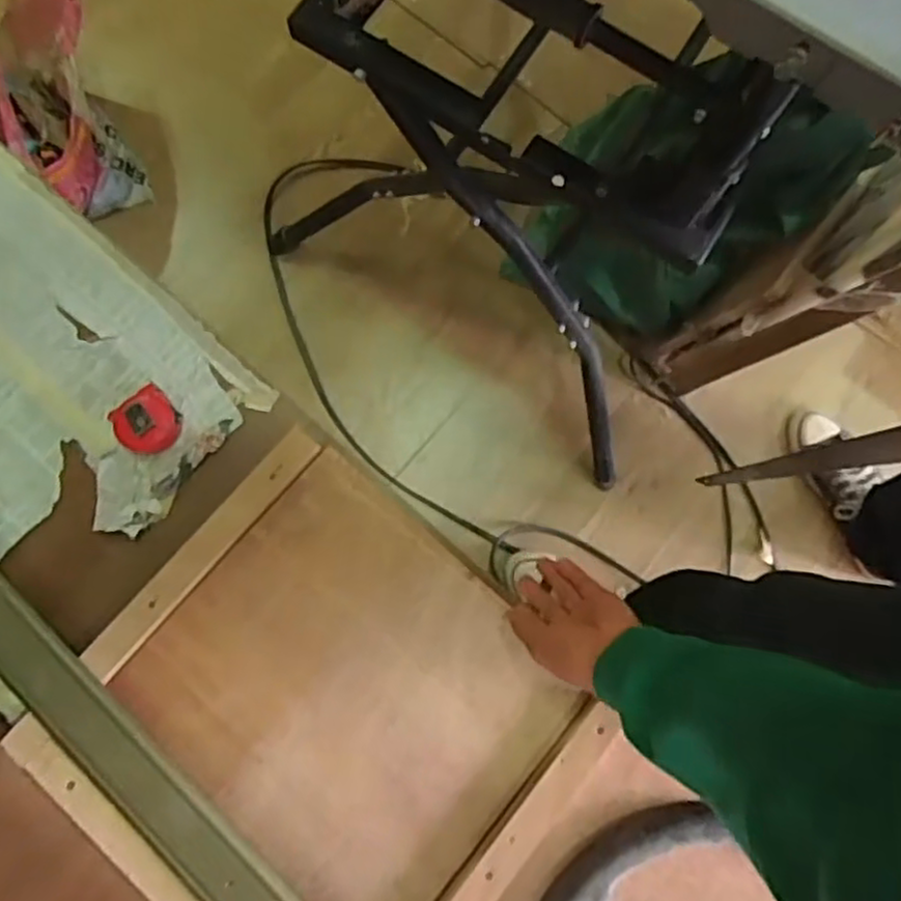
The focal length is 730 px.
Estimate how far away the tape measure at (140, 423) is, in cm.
77.0
